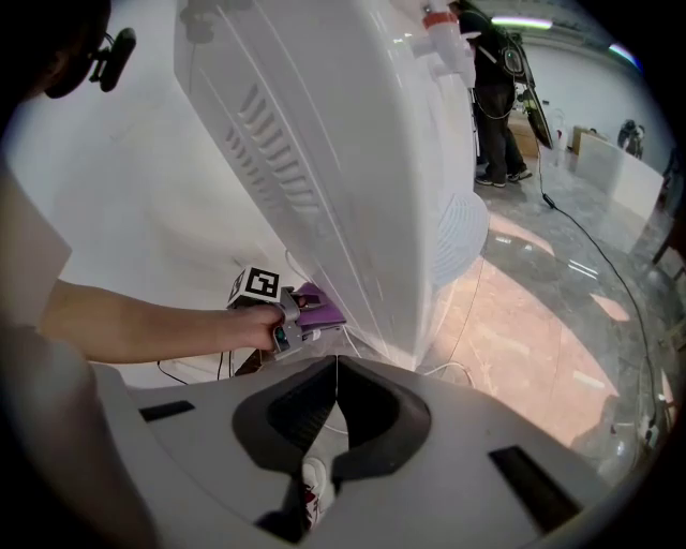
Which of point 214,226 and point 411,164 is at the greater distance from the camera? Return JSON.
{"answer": "point 214,226"}
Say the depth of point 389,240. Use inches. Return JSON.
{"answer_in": 4.6}
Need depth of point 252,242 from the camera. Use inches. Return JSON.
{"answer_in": 18.9}
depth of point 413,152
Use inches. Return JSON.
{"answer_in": 2.5}
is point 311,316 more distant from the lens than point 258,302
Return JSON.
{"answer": true}
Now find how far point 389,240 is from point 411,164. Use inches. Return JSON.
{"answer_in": 2.3}
